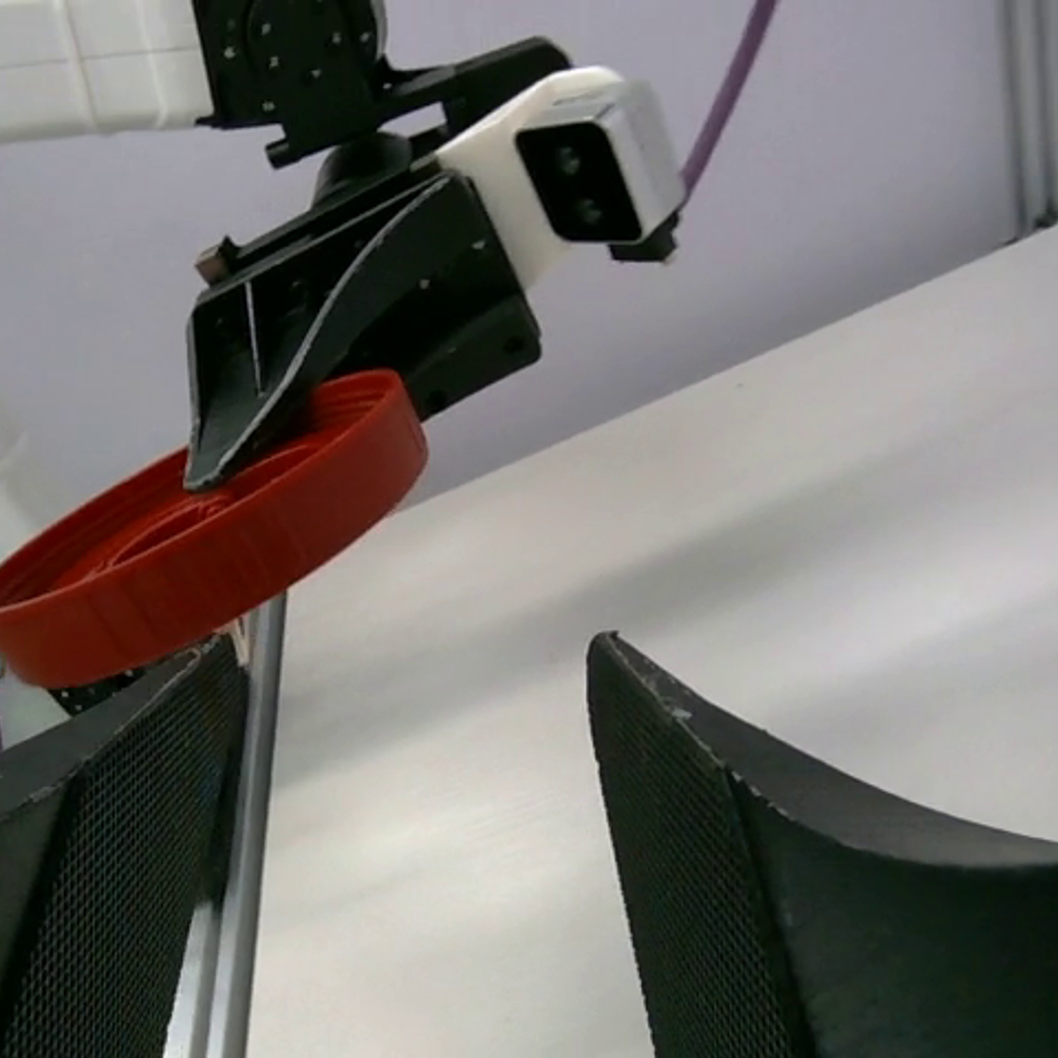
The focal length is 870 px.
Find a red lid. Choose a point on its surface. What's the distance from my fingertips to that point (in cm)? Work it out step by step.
Where the fingertips would meet: at (407, 653), depth ≈ 14.9 cm
Red lid: at (148, 567), depth ≈ 16.0 cm
Ahead = object depth − fingertip depth = 16.0 − 14.9 = 1.1 cm
Right of the fingertips ≈ -4.8 cm
Down from the fingertips ≈ -1.4 cm
Straight-line distance = √(ahead² + right² + down²) = √(1.1² + (-4.8)² + (-1.4)²) = 5.1 cm
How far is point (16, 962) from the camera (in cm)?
7.0
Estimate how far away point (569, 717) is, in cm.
48.4
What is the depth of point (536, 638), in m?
0.551
